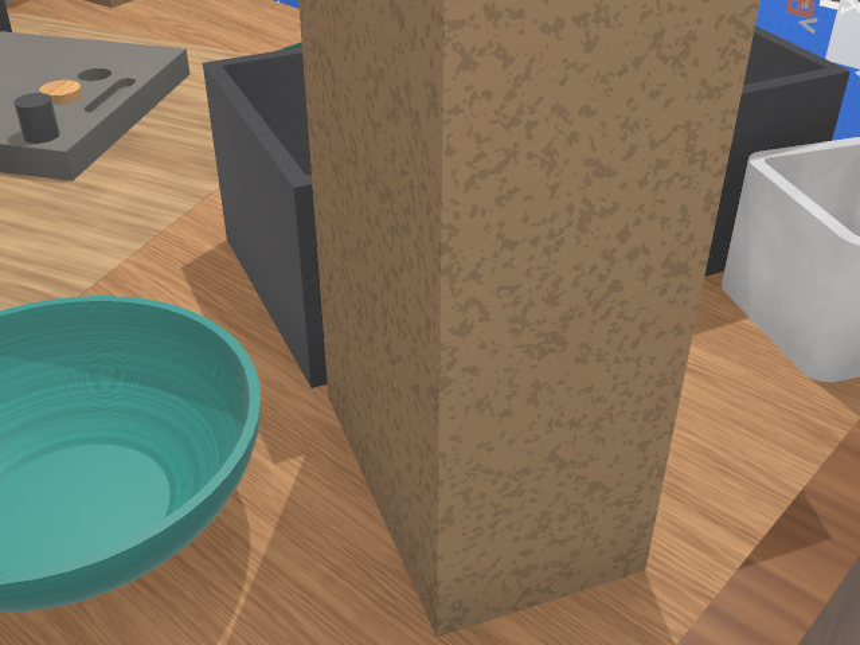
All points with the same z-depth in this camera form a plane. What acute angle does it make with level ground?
54°
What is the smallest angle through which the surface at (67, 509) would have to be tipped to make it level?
0°
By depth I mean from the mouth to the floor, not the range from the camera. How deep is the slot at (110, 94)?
0.006m
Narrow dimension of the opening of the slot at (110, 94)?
0.014m
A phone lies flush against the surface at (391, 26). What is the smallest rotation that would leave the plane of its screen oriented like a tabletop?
90°
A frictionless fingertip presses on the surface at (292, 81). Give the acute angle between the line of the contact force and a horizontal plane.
0°
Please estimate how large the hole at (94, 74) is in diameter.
0.024m
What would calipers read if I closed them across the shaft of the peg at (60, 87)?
0.027m
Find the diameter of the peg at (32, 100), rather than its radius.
0.023m
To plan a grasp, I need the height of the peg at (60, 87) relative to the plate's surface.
0.007m
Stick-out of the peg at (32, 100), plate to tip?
0.025m
